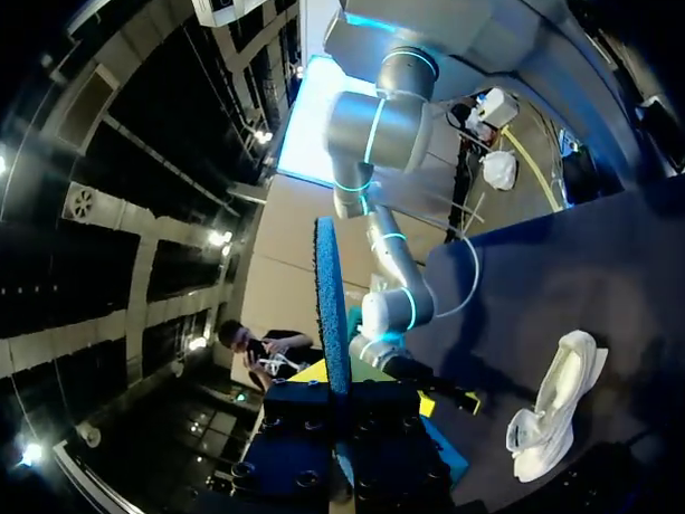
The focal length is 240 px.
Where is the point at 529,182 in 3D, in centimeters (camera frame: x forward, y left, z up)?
(129.1, -138.6, 57.1)

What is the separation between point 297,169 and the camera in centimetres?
190.8

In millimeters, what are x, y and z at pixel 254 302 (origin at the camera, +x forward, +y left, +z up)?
(2315, 922, -467)

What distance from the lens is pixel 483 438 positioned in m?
0.362

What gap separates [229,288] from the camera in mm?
6137

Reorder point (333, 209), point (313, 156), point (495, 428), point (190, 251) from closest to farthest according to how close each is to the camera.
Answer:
point (495, 428)
point (313, 156)
point (333, 209)
point (190, 251)

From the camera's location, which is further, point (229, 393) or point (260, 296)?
point (229, 393)

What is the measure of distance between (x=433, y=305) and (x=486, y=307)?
0.741ft

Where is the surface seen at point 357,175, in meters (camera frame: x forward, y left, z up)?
(0.444, -0.028, 0.159)

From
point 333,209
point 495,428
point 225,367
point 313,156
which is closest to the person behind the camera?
point 495,428

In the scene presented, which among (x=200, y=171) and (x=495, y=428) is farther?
(x=200, y=171)

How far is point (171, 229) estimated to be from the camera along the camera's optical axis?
12.609ft

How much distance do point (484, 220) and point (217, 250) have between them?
6133 millimetres

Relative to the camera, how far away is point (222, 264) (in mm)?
5903

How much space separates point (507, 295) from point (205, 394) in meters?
7.526

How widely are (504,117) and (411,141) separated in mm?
2214

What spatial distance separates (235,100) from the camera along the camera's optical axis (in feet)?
13.095

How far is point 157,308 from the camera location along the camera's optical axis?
3840mm

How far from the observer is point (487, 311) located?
0.564 meters

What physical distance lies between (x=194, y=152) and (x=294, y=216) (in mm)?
3479

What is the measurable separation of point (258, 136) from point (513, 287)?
634.5cm

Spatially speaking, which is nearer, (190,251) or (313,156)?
(313,156)

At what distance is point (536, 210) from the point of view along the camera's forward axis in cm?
118.8
